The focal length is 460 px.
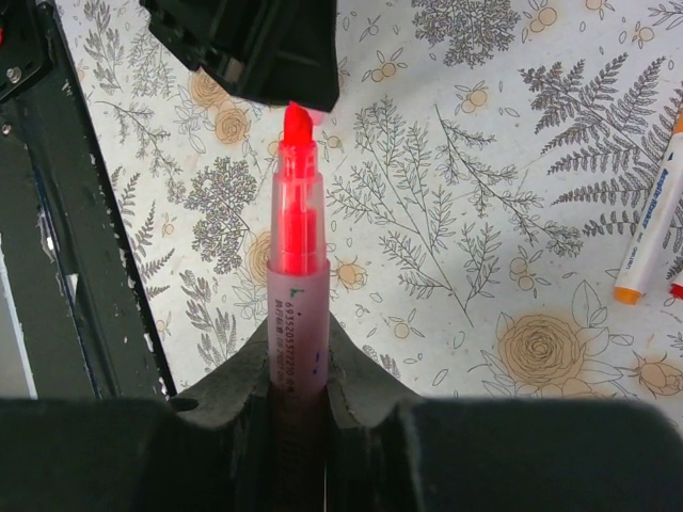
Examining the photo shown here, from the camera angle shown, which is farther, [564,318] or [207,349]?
[207,349]

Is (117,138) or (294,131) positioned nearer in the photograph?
(294,131)

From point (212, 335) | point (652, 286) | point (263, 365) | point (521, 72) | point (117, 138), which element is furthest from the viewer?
point (117, 138)

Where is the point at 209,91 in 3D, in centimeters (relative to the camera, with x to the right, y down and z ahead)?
(-10.1, -12.6, 34.5)

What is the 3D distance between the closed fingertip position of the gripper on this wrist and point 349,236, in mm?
158

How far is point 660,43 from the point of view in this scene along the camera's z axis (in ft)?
0.875

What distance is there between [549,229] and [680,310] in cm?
7.4

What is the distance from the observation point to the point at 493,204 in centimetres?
28.1

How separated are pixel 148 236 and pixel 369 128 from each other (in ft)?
0.606

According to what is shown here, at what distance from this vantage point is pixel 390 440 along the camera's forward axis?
0.042 m

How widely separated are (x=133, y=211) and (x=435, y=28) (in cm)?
25.5

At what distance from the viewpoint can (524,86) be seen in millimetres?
283

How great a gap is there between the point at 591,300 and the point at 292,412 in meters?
0.227

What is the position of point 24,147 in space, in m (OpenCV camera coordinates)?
(-0.285, -0.097, 0.389)

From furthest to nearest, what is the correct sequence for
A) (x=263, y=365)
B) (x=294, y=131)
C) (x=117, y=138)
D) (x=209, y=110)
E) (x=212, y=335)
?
1. (x=117, y=138)
2. (x=209, y=110)
3. (x=212, y=335)
4. (x=263, y=365)
5. (x=294, y=131)

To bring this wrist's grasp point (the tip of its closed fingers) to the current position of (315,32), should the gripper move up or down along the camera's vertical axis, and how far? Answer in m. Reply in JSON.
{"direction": "up", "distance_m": 0.126}

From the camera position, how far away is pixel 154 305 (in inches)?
13.29

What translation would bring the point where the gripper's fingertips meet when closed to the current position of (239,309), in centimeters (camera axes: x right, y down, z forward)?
(-5.8, 1.8, 17.0)

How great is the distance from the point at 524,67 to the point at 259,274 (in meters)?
0.210

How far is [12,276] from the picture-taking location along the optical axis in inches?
14.83

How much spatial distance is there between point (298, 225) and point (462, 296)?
0.727ft

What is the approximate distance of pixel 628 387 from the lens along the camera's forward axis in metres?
0.252

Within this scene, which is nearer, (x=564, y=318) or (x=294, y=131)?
(x=294, y=131)

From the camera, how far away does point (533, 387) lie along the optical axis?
264mm

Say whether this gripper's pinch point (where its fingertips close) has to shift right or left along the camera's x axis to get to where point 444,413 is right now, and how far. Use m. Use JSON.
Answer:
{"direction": "right", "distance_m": 0.021}

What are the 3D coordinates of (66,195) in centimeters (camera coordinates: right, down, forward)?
(-23.4, -5.2, 37.3)

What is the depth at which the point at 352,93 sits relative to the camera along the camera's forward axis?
1.026ft
